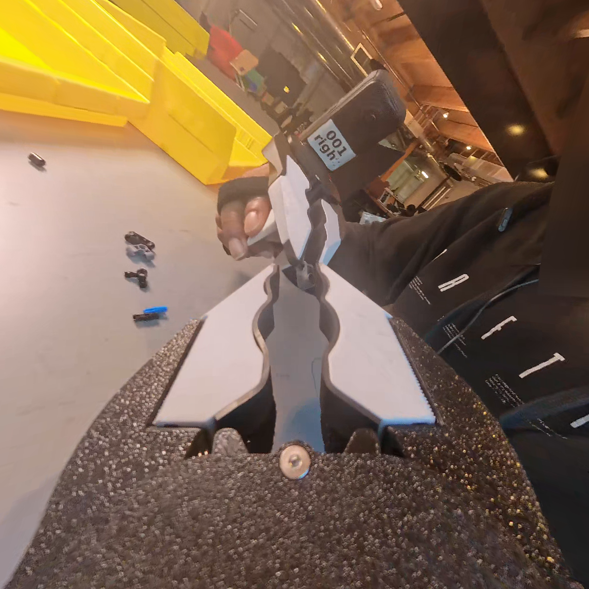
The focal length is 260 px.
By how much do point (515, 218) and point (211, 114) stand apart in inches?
16.17

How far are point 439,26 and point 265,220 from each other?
14.964 feet

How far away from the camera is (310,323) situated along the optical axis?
342 millimetres

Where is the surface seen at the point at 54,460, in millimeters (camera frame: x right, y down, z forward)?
(-105, 73, 120)

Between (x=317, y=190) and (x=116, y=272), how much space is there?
0.174 metres

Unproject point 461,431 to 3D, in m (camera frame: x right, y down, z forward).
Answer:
(0.039, 0.032, 0.060)

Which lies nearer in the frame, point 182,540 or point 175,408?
point 182,540

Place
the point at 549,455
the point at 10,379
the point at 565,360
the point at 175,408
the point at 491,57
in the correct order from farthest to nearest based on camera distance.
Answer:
the point at 491,57 → the point at 565,360 → the point at 549,455 → the point at 10,379 → the point at 175,408

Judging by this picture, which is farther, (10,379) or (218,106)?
(218,106)

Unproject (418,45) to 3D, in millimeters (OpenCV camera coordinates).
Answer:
(1999, -4000, 4199)

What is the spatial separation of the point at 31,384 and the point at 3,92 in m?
0.260

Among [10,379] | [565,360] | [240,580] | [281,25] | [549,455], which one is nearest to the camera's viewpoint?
[240,580]

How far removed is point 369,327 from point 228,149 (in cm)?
39.2

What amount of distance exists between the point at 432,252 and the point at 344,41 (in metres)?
6.275

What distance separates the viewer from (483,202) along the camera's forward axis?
1.088 feet

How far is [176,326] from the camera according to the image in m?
0.209

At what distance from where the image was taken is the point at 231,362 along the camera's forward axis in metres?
0.079

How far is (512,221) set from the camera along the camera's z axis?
0.971 feet

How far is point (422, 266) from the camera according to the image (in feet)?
1.187

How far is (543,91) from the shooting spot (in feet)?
10.393

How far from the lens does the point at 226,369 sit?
77 millimetres

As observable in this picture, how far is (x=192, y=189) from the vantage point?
0.395 metres

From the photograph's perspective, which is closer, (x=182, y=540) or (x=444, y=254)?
(x=182, y=540)
